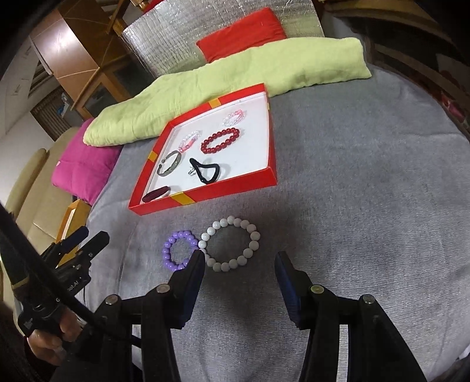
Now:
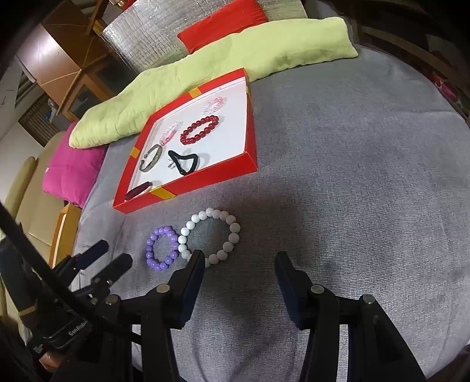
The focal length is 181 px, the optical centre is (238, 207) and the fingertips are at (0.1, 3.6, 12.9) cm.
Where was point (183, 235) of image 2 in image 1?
[203, 240]
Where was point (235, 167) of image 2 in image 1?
[256, 180]
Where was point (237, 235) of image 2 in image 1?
[257, 243]
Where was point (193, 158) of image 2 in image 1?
[215, 168]
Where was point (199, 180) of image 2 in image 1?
[220, 189]
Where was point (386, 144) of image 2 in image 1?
[394, 166]
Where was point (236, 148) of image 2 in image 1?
[257, 162]
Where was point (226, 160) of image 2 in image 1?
[249, 173]
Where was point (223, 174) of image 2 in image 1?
[244, 186]
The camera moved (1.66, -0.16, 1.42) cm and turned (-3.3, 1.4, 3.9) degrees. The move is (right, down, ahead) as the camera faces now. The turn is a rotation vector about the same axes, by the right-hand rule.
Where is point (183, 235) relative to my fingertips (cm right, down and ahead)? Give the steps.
Match in image 1: (203, 240)
Lens distortion: small
With the camera's turn undone = (203, 240) rotated by (3.3, -1.4, -3.9) degrees = (201, 232)
Disparity in x = 201 − 183 = 18 px
Pixels from centre = 201 − 238 = -37 px
Depth = (focal length × move right − pixels from centre × move ahead) / disparity = (181 × 1.66 − (-37) × 1.42) / 18 = (300.46 − (-52.54)) / 18 = 353 / 18 = 19.6 cm
Right of the camera ≈ -6.2 cm
Down from the camera ≈ 3.2 cm
From the fingertips = (right, down, depth) − fingertips = (-6.2, 3.2, 19.6) − (0.1, 3.6, 12.9) = (-6.3, -0.4, 6.7) cm
If I closed now, would that point be between the fingertips? no
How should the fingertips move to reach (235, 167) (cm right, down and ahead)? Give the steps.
Match in image 1: (256, 180)
Lens distortion: too large to triangulate
Estimated depth ≈ 18.5 cm
Right of the camera = (x − centre x) × depth / focal length = (235 − 238) × 18.5 / 181 = -0.3 cm
Down from the camera = (y − centre y) × depth / focal length = (167 − 207) × 18.5 / 181 = -4.1 cm
From the fingertips = (right, down, depth) − fingertips = (-0.3, -4.1, 18.5) − (0.1, 3.6, 12.9) = (-0.4, -7.7, 5.6) cm
If I closed now, would that point be between the fingertips? no
